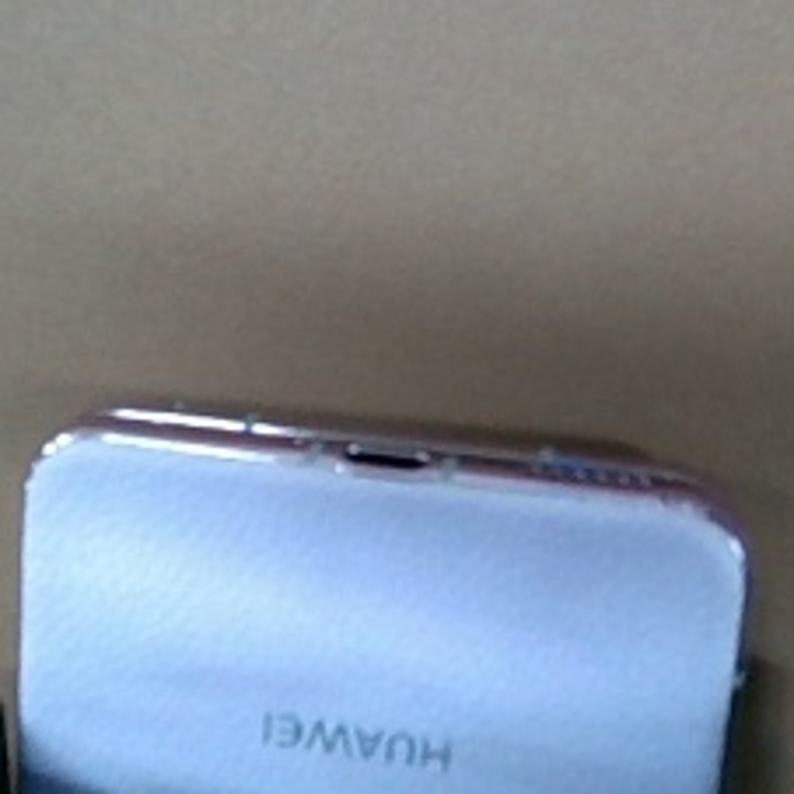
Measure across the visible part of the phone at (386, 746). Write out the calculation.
Physical size ≈ 7.1 cm
Opposite edges: (22, 742), (721, 751)
Size in pixels = √((721 − 22)² + (751 − 742)²) = 699 px
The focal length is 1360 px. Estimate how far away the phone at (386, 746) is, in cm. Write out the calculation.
Depth = focal length × physical size ÷ size in pixels = 1360 × 7.1 ÷ 699 = 13.8 cm
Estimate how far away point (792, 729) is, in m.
0.15
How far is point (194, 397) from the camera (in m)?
0.15
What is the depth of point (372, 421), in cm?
15.0
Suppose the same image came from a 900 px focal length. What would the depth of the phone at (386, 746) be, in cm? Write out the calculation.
Depth = focal length × physical size ÷ size in pixels = 900 × 7.1 ÷ 699 = 9.1 cm
